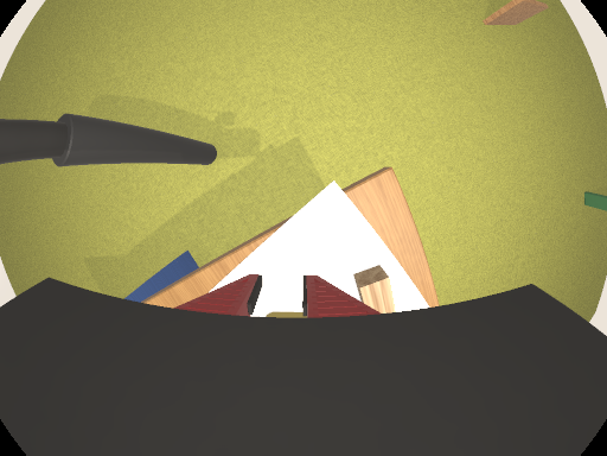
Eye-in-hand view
* **farther from camera (the block at (375, 289) vs the spot at pixel (237, 234)):** the spot at pixel (237, 234)
* **farthest of the spot at pixel (435, 152) and the spot at pixel (443, 280):** the spot at pixel (443, 280)
* **the block at (375, 289) ↔ the spot at pixel (237, 234) distance:** 777 millimeters
* **distance from camera to the spot at pixel (166, 182):** 855 millimeters
* **depth at the spot at pixel (451, 264):** 951 millimeters
* **the spot at pixel (203, 280) distance to camera:** 259 millimeters
